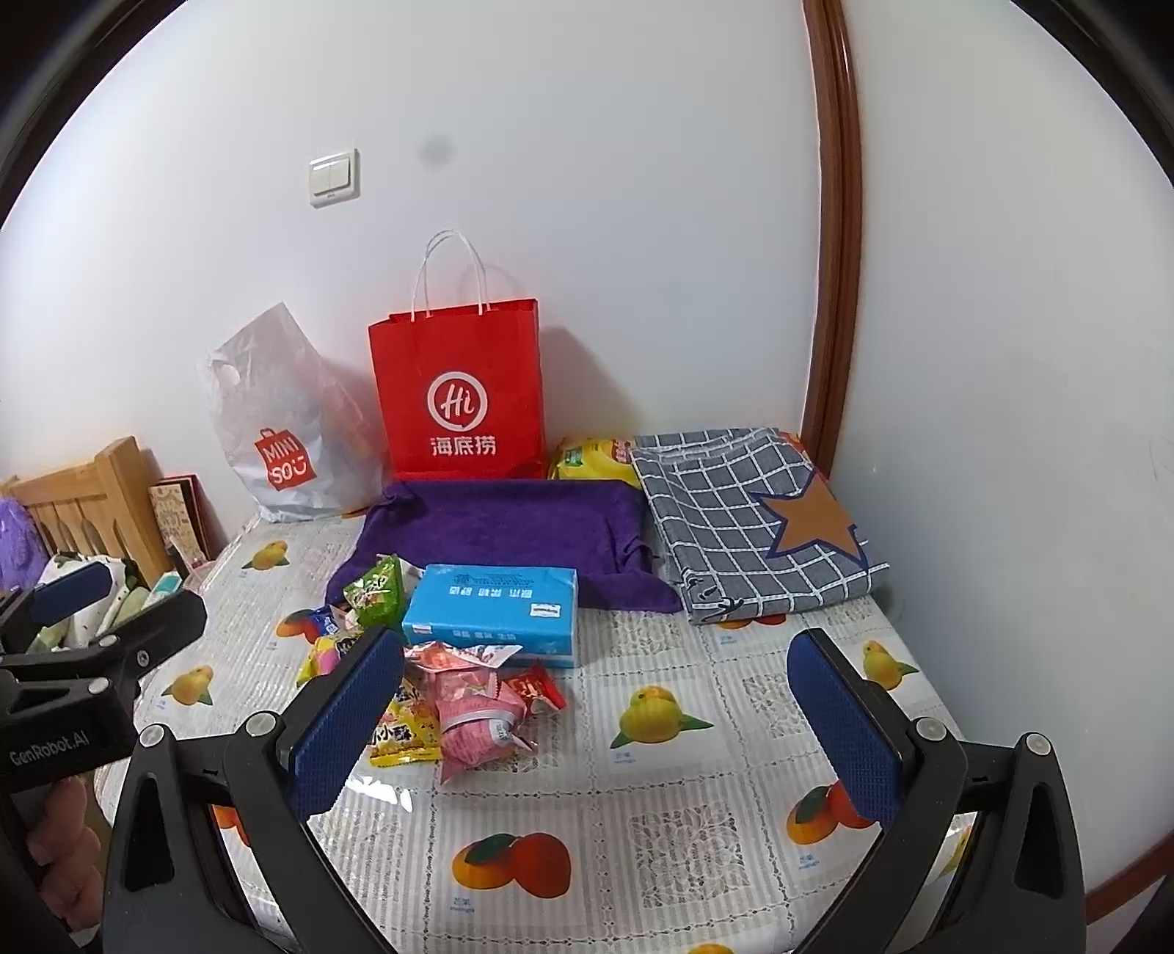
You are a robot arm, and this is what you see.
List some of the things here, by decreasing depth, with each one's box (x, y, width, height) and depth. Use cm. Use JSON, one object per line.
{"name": "yellow snack bag", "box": [548, 438, 93, 51], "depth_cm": 66.5}
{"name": "purple towel", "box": [327, 480, 354, 133], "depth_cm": 57.7}
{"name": "red paper bag", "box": [369, 230, 177, 250], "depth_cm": 56.4}
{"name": "red paper bag", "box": [255, 428, 61, 63], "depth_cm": 54.3}
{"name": "gray checkered cloth", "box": [631, 428, 258, 195], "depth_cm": 51.9}
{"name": "white plastic bag", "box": [200, 304, 183, 217], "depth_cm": 49.9}
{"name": "white light switch", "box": [308, 149, 49, 58], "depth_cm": 47.8}
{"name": "green snack bag", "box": [343, 555, 64, 75], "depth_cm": 38.9}
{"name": "blue box", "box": [402, 564, 175, 104], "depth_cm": 38.4}
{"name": "red candy wrapper", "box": [503, 662, 63, 52], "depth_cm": 35.5}
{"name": "yellow snack bag", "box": [295, 636, 59, 52], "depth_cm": 31.6}
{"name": "yellow snack bag", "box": [368, 677, 74, 91], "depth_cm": 29.8}
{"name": "pink snack package", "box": [431, 670, 104, 113], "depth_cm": 28.8}

